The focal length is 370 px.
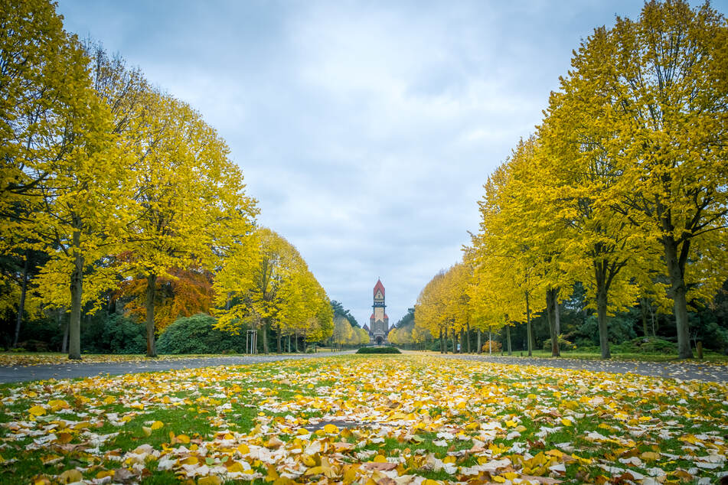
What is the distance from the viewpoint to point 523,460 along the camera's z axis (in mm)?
2477

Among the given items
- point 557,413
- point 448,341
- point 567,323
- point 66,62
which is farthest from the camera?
point 448,341

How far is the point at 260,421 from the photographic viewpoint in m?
3.71

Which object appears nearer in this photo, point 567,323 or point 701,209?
point 701,209

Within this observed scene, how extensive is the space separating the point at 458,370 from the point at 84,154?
11289 mm

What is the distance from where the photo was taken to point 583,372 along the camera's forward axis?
852 centimetres

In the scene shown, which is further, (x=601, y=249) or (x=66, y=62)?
(x=601, y=249)

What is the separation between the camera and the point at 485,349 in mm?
38469

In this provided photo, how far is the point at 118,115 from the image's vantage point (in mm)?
14055

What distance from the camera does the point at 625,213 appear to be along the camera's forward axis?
43.5 ft

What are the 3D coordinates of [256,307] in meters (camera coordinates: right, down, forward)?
(-7.51, 4.55, 25.70)

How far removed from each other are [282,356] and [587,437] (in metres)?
21.4

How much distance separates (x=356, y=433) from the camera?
3268mm

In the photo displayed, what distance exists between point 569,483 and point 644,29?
16.4 meters

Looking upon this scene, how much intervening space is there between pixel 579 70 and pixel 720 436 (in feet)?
47.7

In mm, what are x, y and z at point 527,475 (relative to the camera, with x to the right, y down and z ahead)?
(997, 1426, 2260)

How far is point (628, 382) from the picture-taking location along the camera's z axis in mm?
6387

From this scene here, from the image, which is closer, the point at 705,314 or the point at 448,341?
the point at 705,314

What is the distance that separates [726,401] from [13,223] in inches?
601

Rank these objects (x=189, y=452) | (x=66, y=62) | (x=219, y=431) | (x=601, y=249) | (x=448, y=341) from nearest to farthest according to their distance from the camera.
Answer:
(x=189, y=452)
(x=219, y=431)
(x=66, y=62)
(x=601, y=249)
(x=448, y=341)

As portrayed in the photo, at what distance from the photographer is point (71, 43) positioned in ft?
30.3

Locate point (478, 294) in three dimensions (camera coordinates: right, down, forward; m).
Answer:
(8.21, 3.75, 26.42)

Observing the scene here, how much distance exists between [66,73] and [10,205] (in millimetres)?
3879
